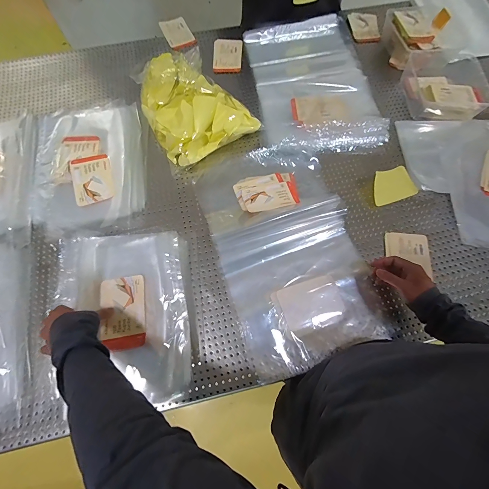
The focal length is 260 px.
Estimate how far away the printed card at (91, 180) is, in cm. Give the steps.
Endpoints: (87, 157), (97, 203)
True size ≈ 11.0 cm
Size in the image = √((97 - 87)² + (203 - 157)²) = 47 px
Depth = focal length × true size / size in the image = 260 × 11.0 / 47 = 60.9 cm
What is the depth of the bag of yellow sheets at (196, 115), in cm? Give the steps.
Endpoints: (163, 53), (216, 150)
True size ≈ 28.3 cm
Size in the image = √((216 - 163)² + (150 - 53)²) = 111 px
Depth = focal length × true size / size in the image = 260 × 28.3 / 111 = 66.3 cm
